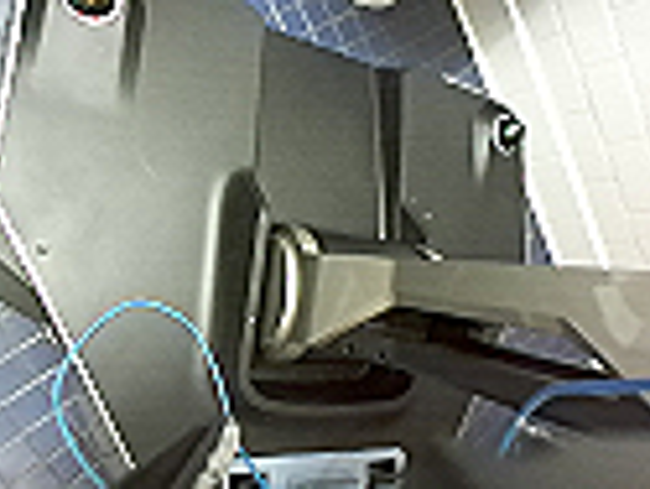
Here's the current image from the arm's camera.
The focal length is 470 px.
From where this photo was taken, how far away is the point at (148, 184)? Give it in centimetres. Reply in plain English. Around 41.3cm.
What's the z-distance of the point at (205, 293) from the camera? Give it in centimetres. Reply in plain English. Estimated at 42.4cm.
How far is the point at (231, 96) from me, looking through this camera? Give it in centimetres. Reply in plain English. 47.0cm, roughly.
